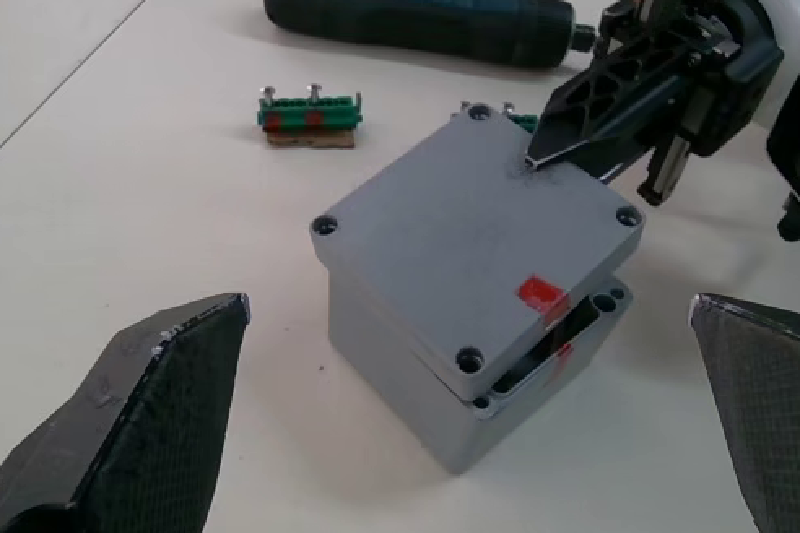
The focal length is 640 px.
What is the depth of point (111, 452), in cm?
6.1
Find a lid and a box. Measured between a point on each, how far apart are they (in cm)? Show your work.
Lid: pixel (477, 236), depth ≈ 18.5 cm
Box: pixel (443, 382), depth ≈ 17.4 cm
Gap across the image ≈ 4.1 cm
Depth gap = 18.5 − 17.4 = 1.1 cm
Straight-line distance = √(gap across the image² + depth gap²) = √(4.1² + 1.1²) = 4.2 cm
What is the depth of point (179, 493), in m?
0.074
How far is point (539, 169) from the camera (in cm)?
19.7
